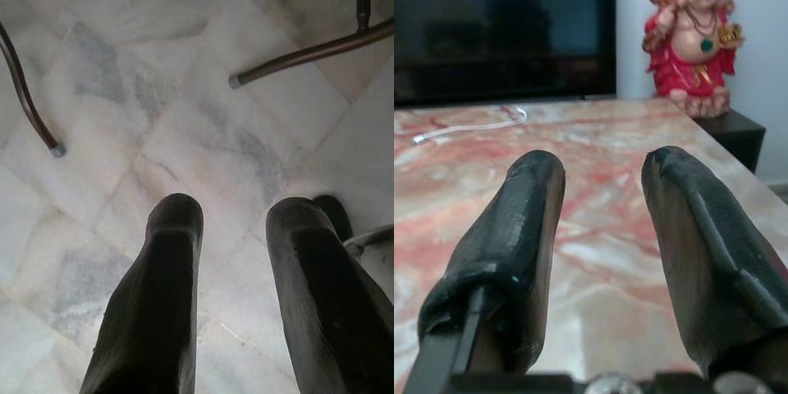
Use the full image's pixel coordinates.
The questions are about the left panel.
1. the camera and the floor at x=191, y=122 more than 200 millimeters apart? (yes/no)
Yes
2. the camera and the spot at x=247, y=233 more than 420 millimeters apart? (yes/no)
Yes
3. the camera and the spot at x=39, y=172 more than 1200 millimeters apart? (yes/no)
No
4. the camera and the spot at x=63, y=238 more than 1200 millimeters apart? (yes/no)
No
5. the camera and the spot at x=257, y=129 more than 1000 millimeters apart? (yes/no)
No
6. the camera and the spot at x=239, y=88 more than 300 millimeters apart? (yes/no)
Yes
